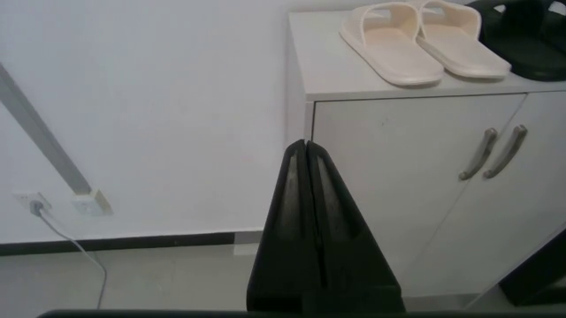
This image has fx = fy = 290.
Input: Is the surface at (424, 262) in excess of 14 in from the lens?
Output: yes
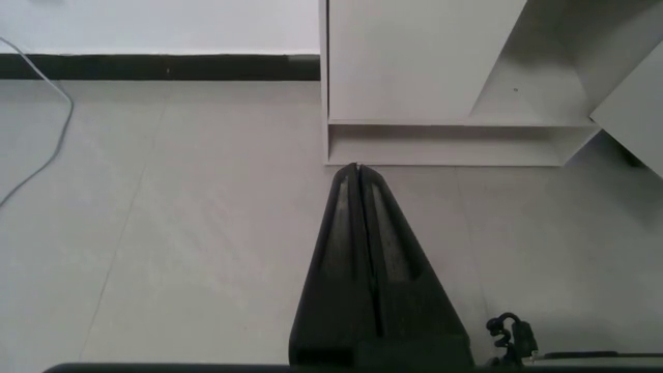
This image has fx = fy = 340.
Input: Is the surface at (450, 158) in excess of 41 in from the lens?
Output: no
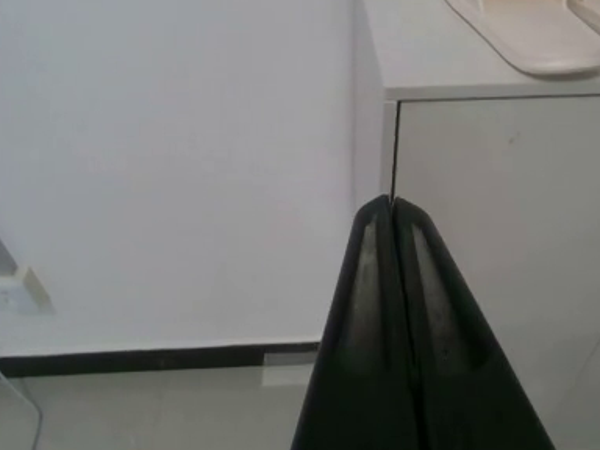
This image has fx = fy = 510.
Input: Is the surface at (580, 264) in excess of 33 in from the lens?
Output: no
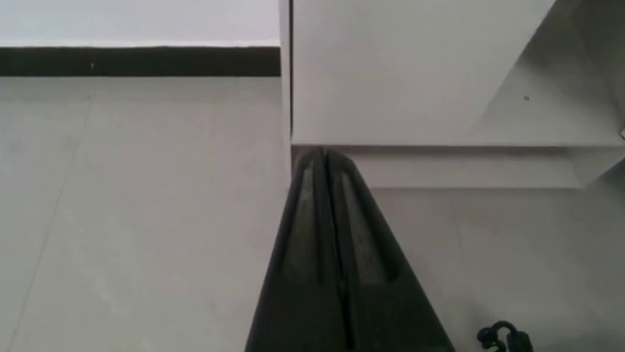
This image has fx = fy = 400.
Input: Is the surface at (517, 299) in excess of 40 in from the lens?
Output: no
